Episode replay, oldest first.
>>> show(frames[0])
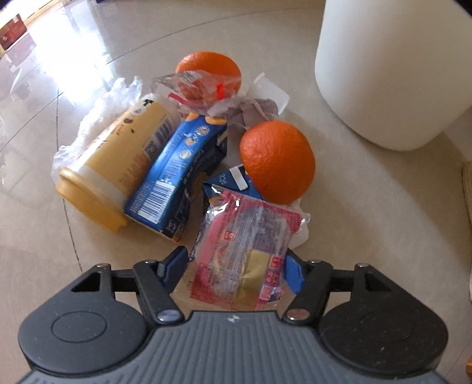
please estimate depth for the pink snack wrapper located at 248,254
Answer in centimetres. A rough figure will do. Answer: 13
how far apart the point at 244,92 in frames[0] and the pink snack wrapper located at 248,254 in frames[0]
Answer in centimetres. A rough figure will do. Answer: 22
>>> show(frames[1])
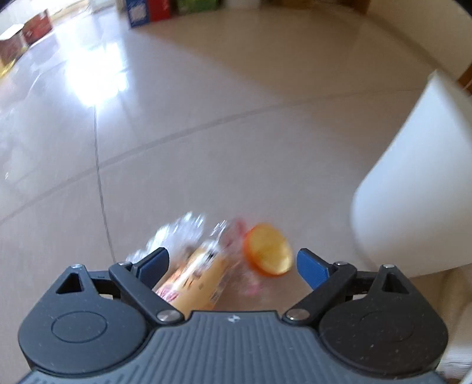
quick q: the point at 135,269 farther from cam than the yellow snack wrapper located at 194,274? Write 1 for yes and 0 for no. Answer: 0
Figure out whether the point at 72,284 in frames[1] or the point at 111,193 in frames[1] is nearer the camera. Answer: point at 72,284 in frames[1]
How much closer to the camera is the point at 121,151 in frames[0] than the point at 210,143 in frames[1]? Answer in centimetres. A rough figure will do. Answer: 23
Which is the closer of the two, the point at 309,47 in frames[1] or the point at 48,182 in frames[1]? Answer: point at 48,182 in frames[1]
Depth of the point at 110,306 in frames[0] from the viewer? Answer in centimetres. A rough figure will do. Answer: 6
